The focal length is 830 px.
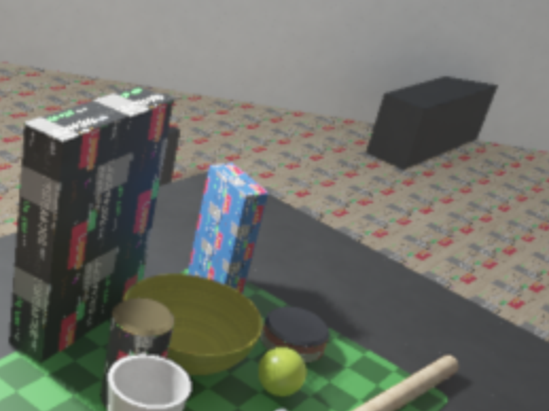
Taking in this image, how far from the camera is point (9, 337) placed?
0.94 m

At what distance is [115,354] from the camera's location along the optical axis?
0.85m

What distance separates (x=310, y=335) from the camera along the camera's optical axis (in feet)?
3.45

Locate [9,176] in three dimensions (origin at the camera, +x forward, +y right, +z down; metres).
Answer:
(2.742, -0.893, -0.100)

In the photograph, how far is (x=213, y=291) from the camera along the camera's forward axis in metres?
1.07

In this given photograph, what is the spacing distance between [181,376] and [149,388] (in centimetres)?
4.5

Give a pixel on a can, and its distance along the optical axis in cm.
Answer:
(295, 333), 104.9 cm

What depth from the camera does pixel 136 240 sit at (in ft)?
3.37

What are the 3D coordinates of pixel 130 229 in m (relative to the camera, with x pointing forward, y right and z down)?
(1.001, -0.175, 0.029)

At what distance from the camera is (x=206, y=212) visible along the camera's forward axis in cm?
112.5

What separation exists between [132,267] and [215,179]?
16.3 centimetres

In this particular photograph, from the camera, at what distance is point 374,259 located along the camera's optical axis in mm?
1357

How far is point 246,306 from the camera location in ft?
3.41
